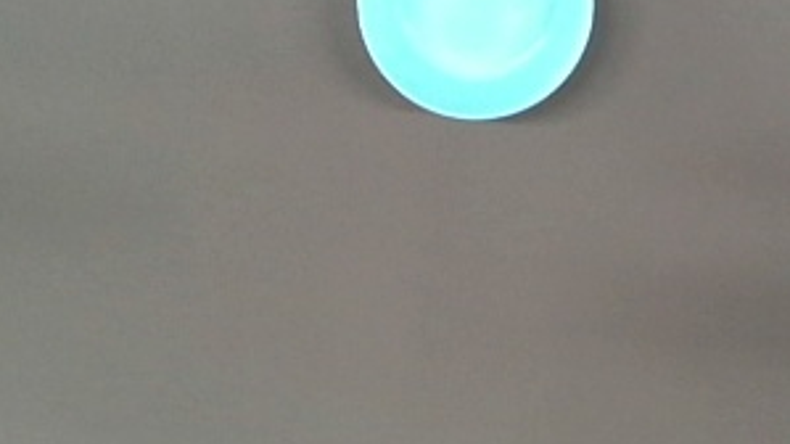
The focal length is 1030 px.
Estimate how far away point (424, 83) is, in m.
0.55
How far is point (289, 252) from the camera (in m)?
0.59
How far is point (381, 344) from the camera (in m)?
0.61
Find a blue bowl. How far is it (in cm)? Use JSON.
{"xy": [479, 3], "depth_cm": 55.9}
